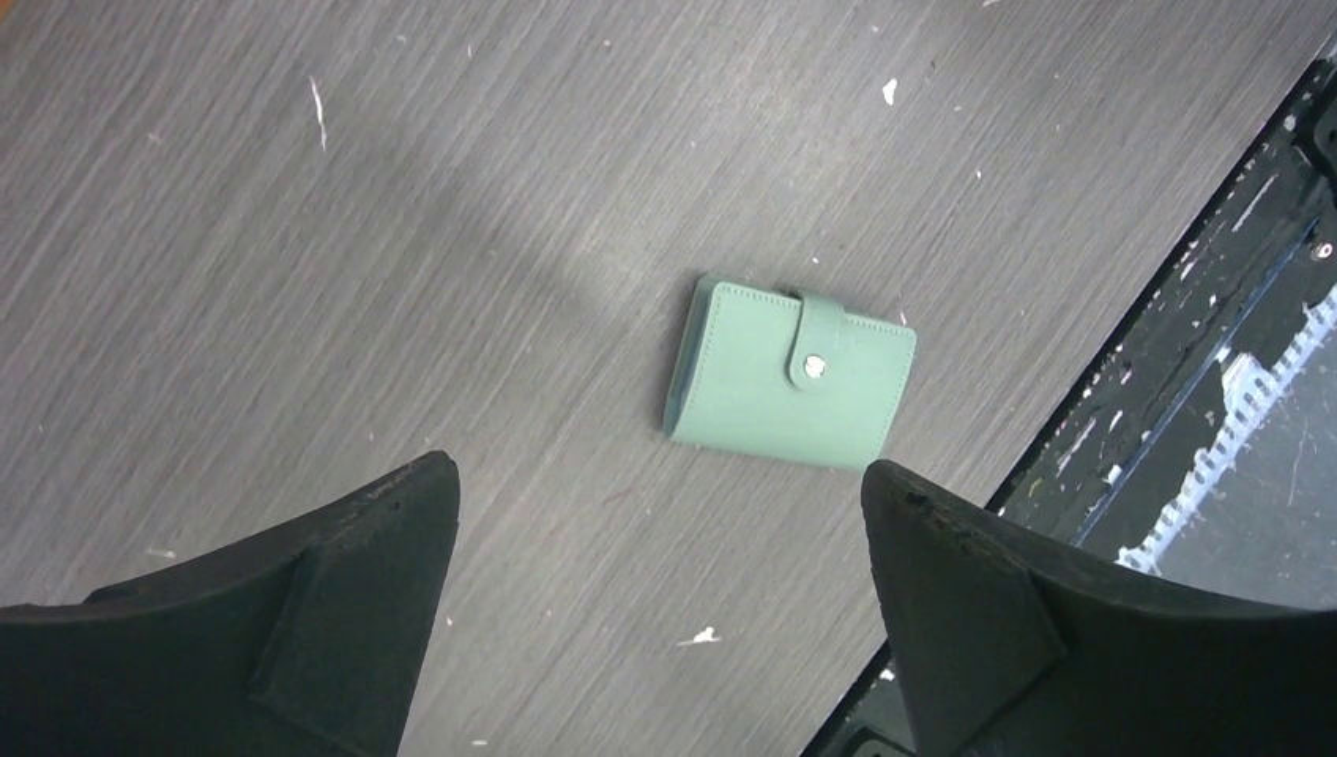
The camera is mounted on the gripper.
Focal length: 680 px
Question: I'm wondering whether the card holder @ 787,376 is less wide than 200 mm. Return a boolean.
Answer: True

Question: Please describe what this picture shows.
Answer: The picture shows a pale green wallet-like item with a snap strap lying on a worn grey wood-grain surface, with two dark gripper fingers visible at the lower edge.

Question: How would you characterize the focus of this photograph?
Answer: The image is slightly soft, although the main features remain clearly discernible.

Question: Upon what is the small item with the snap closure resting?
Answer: It is resting on a grey surface with a wood-grain pattern.

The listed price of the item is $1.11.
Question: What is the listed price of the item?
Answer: The price is $1.11.

